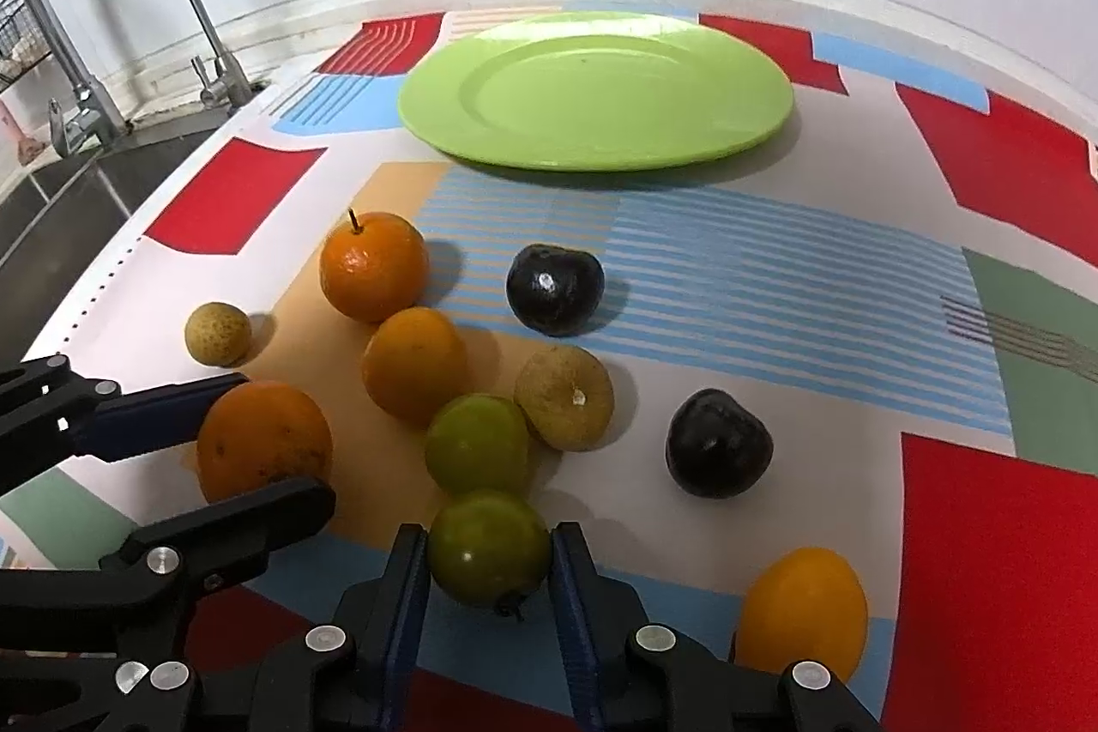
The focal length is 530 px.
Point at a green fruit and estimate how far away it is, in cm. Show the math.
Location: (487, 543)
Endpoints: (474, 606), (504, 492)
Size in pixels = √((504 − 474)² + (606 − 492)²) = 118 px
Real size ≈ 2.6 cm
Depth = focal length × real size ÷ size in pixels = 530 × 2.6 ÷ 118 = 11.7 cm
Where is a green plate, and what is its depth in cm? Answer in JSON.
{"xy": [573, 90], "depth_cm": 26.0}
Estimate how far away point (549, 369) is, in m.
0.138
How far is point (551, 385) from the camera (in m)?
0.135
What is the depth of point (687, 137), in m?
0.208
